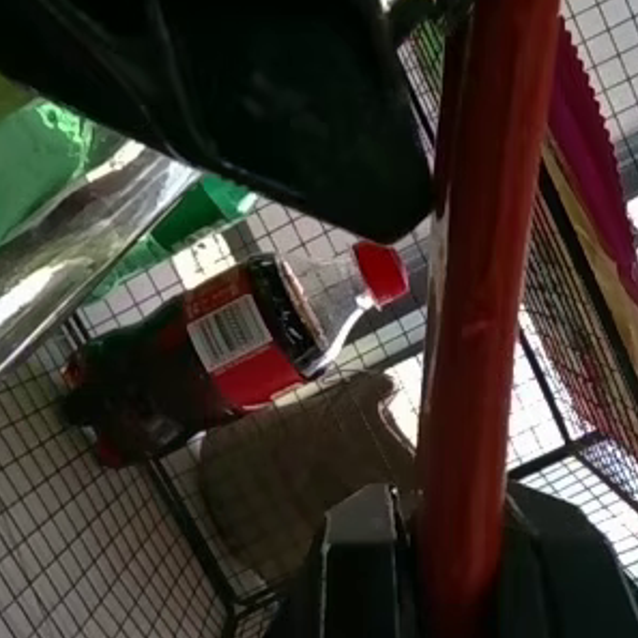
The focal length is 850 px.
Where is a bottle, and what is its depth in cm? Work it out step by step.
Position in the image: (261, 329)
Edge pixels: (76, 425), (398, 257)
Size in pixels = √((398 − 76)² + (425 − 257)²) = 363 px
Physical size ≈ 15.3 cm
Depth = focal length × physical size / size in pixels = 850 × 15.3 / 363 = 35.8 cm
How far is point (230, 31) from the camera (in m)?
0.066
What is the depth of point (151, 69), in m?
0.065
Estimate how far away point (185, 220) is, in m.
0.351
